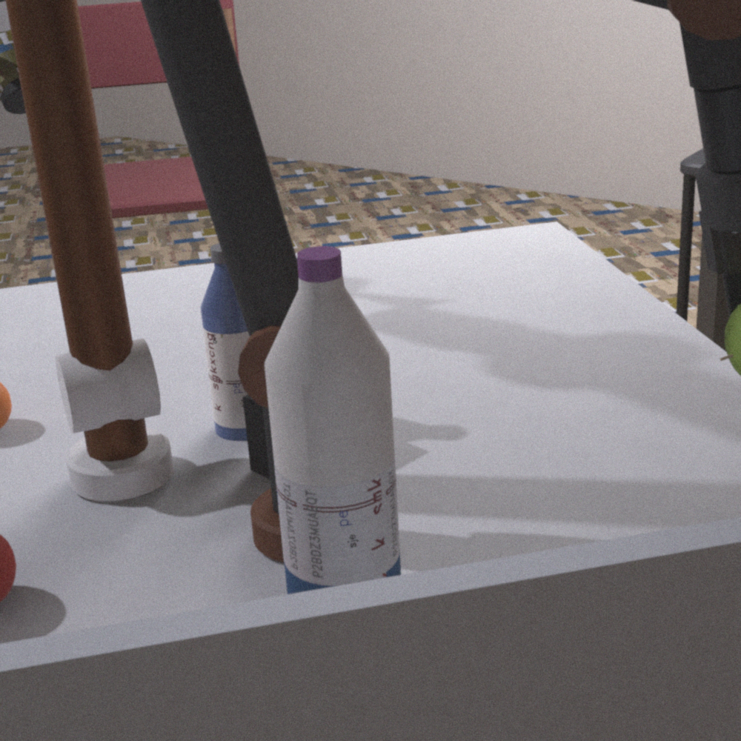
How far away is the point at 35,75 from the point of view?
1.01m

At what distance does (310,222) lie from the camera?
4034mm

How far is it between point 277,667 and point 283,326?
333 mm

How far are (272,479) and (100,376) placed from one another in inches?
8.04

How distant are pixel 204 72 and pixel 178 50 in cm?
2.4

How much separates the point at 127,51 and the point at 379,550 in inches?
91.25

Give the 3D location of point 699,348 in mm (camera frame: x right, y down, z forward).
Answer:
(386, -26, 1386)

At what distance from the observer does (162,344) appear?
1.49m

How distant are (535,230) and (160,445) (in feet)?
2.85

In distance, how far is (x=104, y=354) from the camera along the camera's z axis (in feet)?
3.58

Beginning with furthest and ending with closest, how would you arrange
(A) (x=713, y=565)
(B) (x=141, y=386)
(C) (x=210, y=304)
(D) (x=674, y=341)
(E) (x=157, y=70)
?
(E) (x=157, y=70) → (D) (x=674, y=341) → (C) (x=210, y=304) → (B) (x=141, y=386) → (A) (x=713, y=565)

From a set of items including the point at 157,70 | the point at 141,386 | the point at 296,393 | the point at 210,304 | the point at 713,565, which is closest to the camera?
the point at 713,565

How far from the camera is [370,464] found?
823 mm

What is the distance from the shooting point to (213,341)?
119.3 cm

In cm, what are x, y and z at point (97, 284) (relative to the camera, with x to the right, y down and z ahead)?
(-24.8, -7.8, 107.1)

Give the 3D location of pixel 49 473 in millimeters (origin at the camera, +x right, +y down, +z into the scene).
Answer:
(-324, 104, 1189)

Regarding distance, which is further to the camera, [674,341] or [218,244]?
[674,341]

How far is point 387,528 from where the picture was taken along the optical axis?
0.86 metres

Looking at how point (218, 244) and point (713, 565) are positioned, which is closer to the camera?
point (713, 565)

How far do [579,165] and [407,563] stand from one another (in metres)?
3.29

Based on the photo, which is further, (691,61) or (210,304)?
(210,304)

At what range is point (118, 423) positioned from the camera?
111.7cm

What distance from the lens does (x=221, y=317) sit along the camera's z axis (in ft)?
3.86
